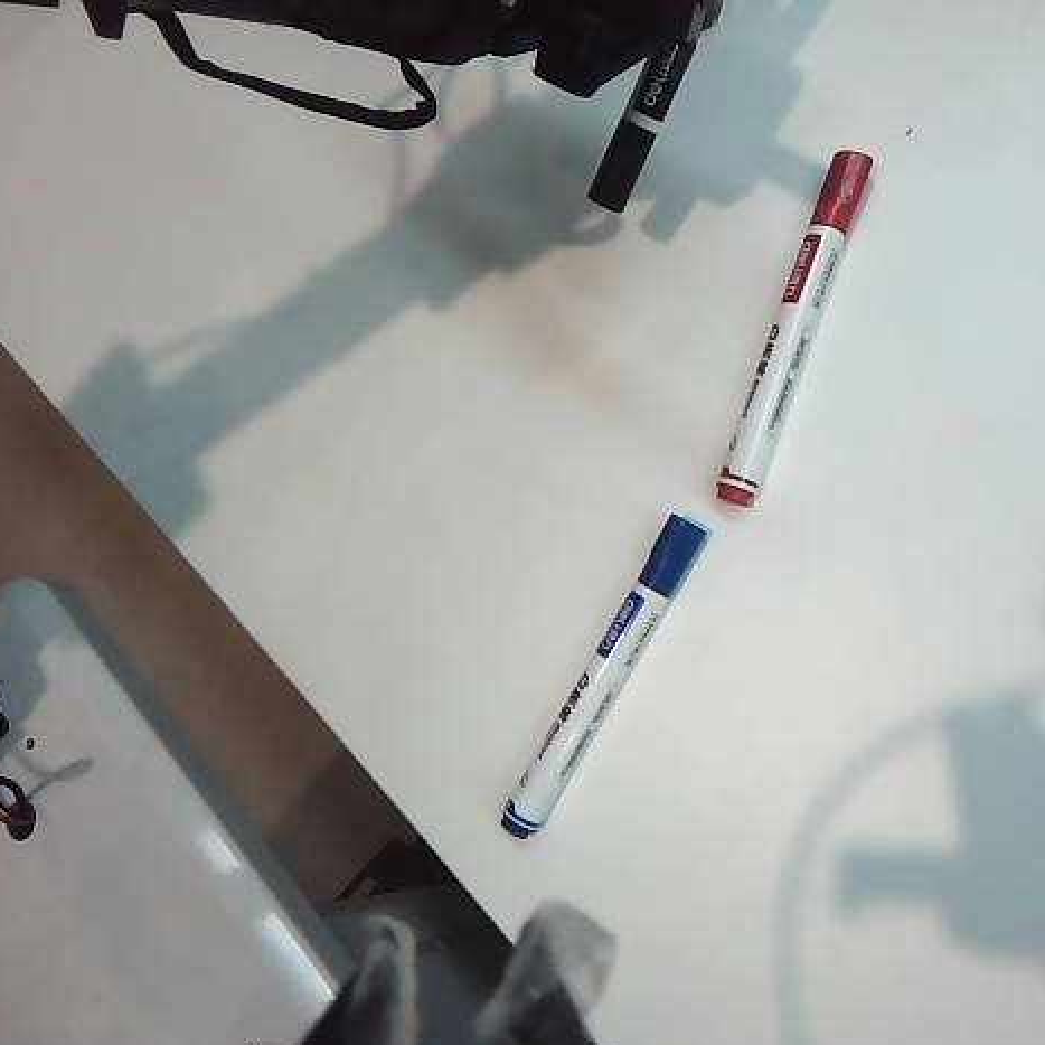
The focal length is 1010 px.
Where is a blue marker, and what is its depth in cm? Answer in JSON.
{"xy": [605, 676], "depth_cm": 40.5}
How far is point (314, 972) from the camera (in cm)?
44.6
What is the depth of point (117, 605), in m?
1.516
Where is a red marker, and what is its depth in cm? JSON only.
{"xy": [793, 334], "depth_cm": 39.7}
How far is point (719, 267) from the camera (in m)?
0.424
